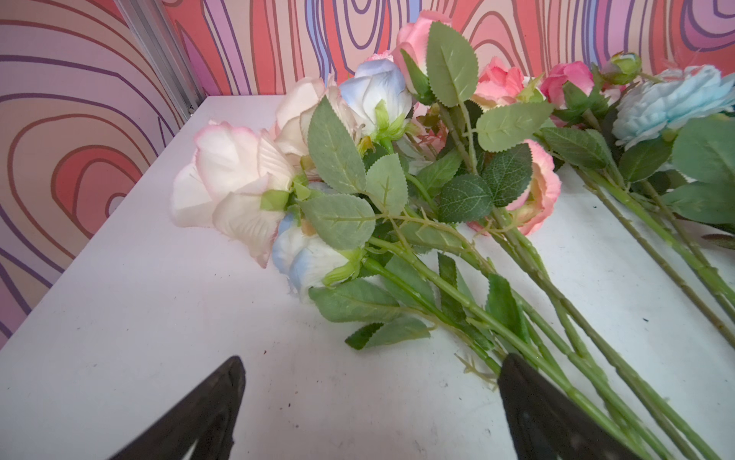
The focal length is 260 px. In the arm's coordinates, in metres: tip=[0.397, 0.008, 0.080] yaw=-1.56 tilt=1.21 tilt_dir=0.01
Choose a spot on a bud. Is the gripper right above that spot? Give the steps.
Bud: at (624, 68)
Where the gripper would land: (369, 410)
Offset right in the image ~ 0.261 m
Offset up in the image ~ 0.257 m
Image right, in the arm's axes = (cos(yaw), sin(yaw)) = (cos(-1.56), sin(-1.56)) = (0.011, -1.000)
Image up, in the arm's axes = (-sin(yaw), cos(yaw)) = (1.000, 0.011)
Move = offset right * image right + offset up * image up = 0.261 * (0.011, -1.000) + 0.257 * (1.000, 0.011) = (0.260, -0.258) m
New position = tip + move = (0.397, 0.008) + (0.260, -0.258) = (0.657, -0.250) m
Length of the move = sqrt(0.260**2 + (-0.258)**2) = 0.366 m
Lined up (within 0.02 m)? 0.366 >= 0.02, so no
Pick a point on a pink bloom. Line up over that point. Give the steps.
Pink bloom: at (572, 72)
Where the gripper would land: (369, 410)
Offset right in the image ~ 0.220 m
Offset up in the image ~ 0.270 m
Image right, in the arm's axes = (cos(yaw), sin(yaw)) = (cos(-1.56), sin(-1.56)) = (0.011, -1.000)
Image up, in the arm's axes = (-sin(yaw), cos(yaw)) = (1.000, 0.011)
Move = offset right * image right + offset up * image up = 0.220 * (0.011, -1.000) + 0.270 * (1.000, 0.011) = (0.272, -0.217) m
New position = tip + move = (0.397, 0.008) + (0.272, -0.217) = (0.669, -0.209) m
Length of the move = sqrt(0.272**2 + (-0.217)**2) = 0.348 m
Already lined up (within 0.02 m)? 0.348 >= 0.02, so no
